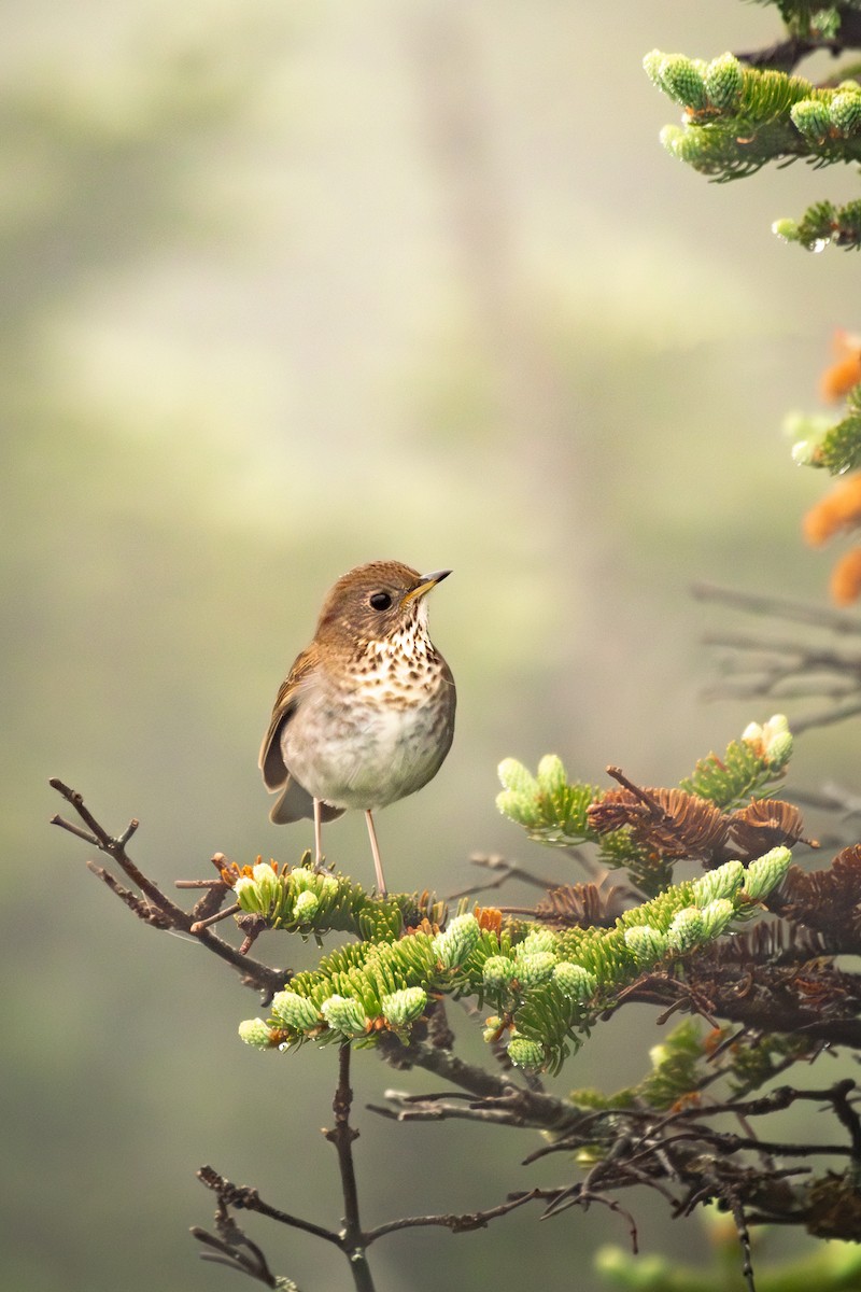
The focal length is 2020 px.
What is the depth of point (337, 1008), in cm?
68.2
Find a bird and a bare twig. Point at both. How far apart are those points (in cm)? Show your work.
Bird: at (361, 705), depth ≈ 84.3 cm
Bare twig: at (156, 898), depth ≈ 68.6 cm
Offset in the image plane ≈ 8.8 cm
Depth offset = 84.3 − 68.6 = 15.7 cm
Straight-line distance = √(offset in the image plane² + depth offset²) = √(8.8² + 15.7²) = 18.0 cm
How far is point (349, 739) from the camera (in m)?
0.834
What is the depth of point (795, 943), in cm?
76.4
